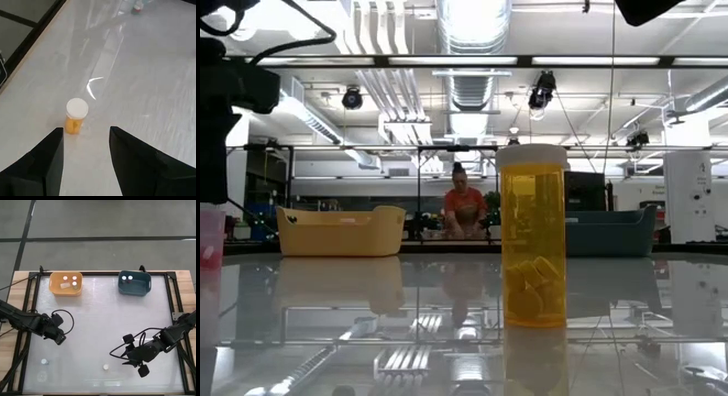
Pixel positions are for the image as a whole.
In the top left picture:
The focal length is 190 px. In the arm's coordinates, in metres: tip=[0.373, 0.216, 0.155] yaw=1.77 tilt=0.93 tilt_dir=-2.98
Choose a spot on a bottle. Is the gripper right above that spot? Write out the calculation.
Bottle: pixel (75, 116)
Where the gripper would land: (73, 184)
Error right in the picture ≈ -0.002 m
Error up in the picture ≈ 0.063 m
Picture right, in the arm's axes = (cos(yaw), sin(yaw)) = (cos(1.77), sin(1.77)) = (-0.198, 0.980)
Picture up, in the arm's axes = (-sin(yaw), cos(yaw)) = (-0.980, -0.198)
Move = error right * picture right + error up * picture up = -0.002 * (-0.198, 0.980) + 0.063 * (-0.980, -0.198) = (-0.061, -0.014) m
Goal = tip + move = (0.373, 0.216) + (-0.061, -0.014) = (0.312, 0.202) m
Length of the move = sqrt((-0.061)^2 + (-0.014)^2) = 0.063 m
Lined up (within 0.02 m)? 0.063 >= 0.02, so no
